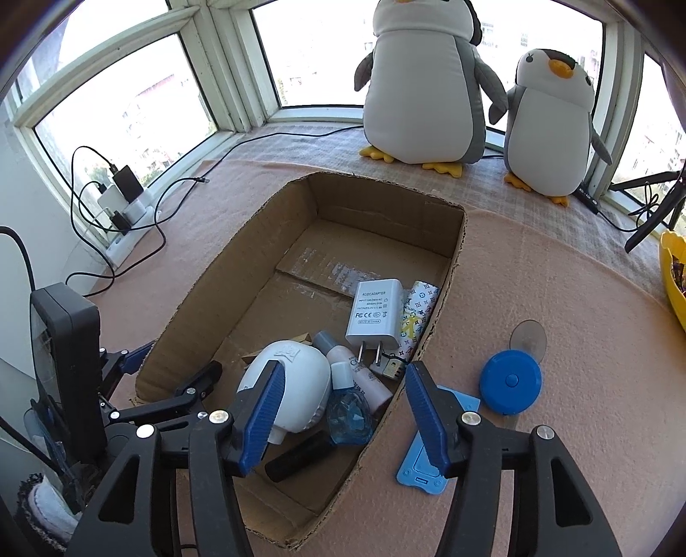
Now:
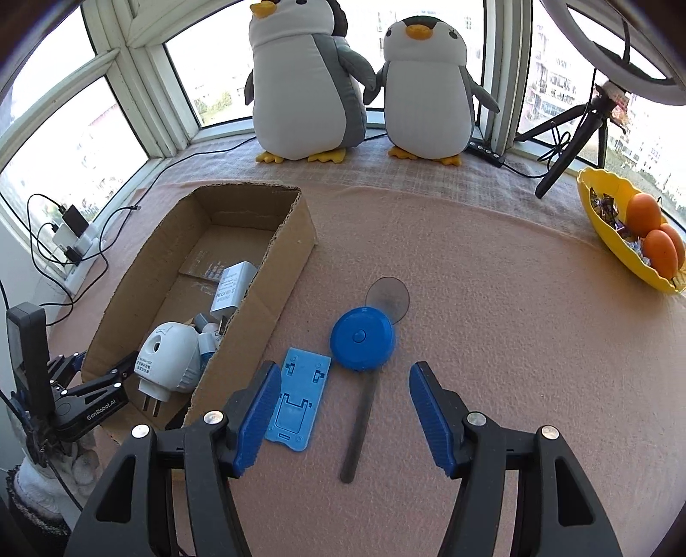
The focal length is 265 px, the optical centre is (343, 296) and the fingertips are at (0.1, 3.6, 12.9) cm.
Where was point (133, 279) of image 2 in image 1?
[223, 271]
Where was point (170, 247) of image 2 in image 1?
[271, 237]
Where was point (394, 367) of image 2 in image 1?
[529, 411]
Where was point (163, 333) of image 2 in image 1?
[289, 359]
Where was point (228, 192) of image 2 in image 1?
[359, 187]
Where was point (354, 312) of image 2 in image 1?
[506, 354]
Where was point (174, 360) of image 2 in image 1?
[306, 398]
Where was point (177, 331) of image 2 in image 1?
[308, 358]
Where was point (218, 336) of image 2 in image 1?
[356, 366]
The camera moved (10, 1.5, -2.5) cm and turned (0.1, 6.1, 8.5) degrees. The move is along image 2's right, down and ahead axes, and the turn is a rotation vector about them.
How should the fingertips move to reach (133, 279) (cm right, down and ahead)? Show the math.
Match in image 1: (223, 271)
Lens distortion: too large to triangulate
Estimated depth ≈ 21.8 cm
Right of the camera ≈ -22.6 cm
Down from the camera ≈ -1.8 cm
Offset = (right, down, depth) - fingertips = (-22.6, -1.8, 21.8) - (0.1, 3.6, 12.9) = (-22.7, -5.4, 8.9) cm
Between the fingers? no
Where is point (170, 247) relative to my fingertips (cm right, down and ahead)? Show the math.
Match in image 1: (271, 237)
Lens distortion: too large to triangulate
Estimated depth ≈ 25.7 cm
Right of the camera ≈ -20.3 cm
Down from the camera ≈ -5.8 cm
Offset = (right, down, depth) - fingertips = (-20.3, -5.8, 25.7) - (0.1, 3.6, 12.9) = (-20.4, -9.4, 12.8) cm
Between the fingers? no
